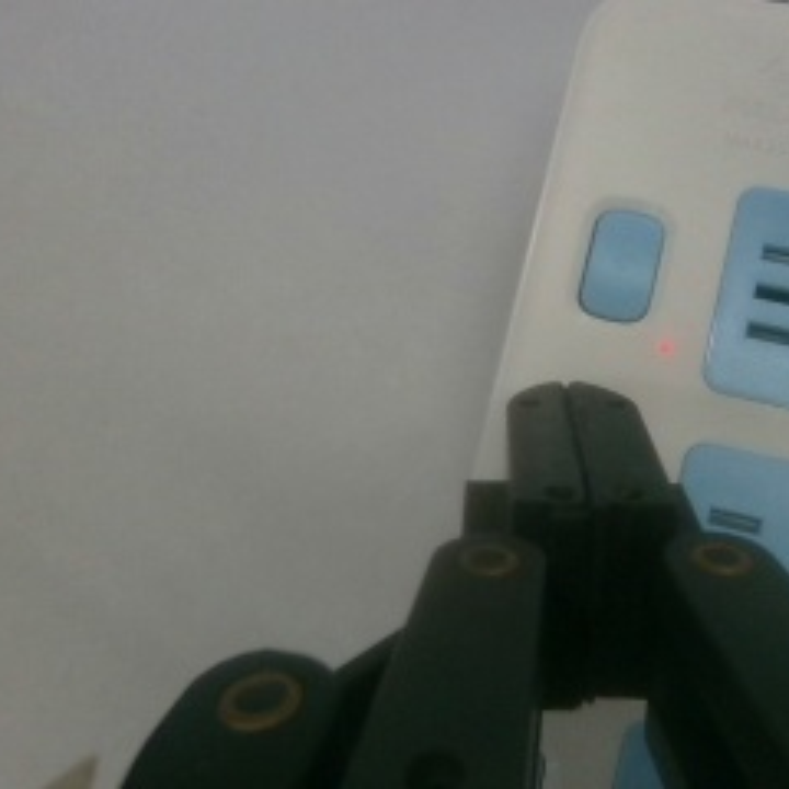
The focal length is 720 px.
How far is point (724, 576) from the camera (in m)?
0.068
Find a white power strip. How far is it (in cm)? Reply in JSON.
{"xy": [751, 287], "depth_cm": 11.3}
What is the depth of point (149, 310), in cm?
15.4
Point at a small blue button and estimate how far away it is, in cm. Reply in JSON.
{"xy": [626, 241], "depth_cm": 11.7}
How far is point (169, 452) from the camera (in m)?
0.149
